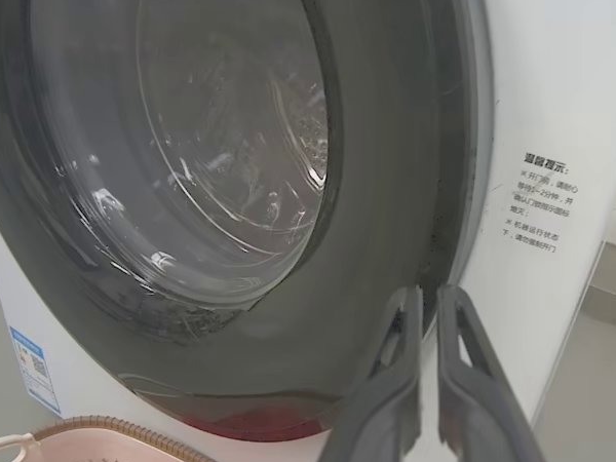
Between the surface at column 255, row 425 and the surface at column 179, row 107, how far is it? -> around 10.2 inches
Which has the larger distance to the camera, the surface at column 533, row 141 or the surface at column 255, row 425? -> the surface at column 255, row 425
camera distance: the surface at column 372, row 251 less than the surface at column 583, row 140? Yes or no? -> no
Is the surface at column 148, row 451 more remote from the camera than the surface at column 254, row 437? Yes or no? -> yes
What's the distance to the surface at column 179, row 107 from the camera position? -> around 17.5 inches
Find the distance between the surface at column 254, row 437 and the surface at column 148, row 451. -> around 7.2 inches
